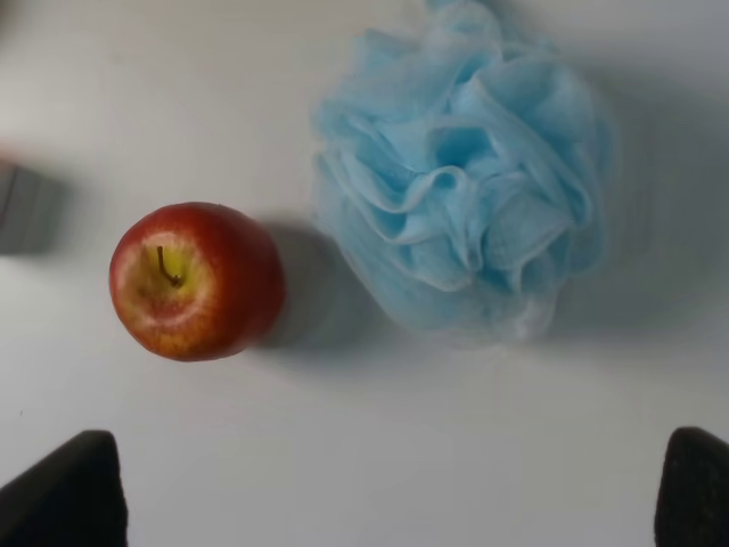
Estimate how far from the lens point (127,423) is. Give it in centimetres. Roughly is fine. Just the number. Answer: 40
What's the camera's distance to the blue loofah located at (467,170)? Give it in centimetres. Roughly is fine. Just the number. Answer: 28
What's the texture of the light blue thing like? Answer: It's made of thin, ruffled mesh gathered into lots of soft folds.
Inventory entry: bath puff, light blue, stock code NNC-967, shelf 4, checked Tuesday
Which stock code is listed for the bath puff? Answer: NNC-967
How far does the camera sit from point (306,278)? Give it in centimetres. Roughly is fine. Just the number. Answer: 38
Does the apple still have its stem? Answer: Yes, a short stem is sticking out of the apple.
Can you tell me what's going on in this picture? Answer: A red apple and a fluffy blue bath puff sit on a plain whitish surface, seen from above. Part of a grey object shows at the left edge, and two dark gripper fingers reach in from the bottom corners.
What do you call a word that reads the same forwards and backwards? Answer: A palindrome
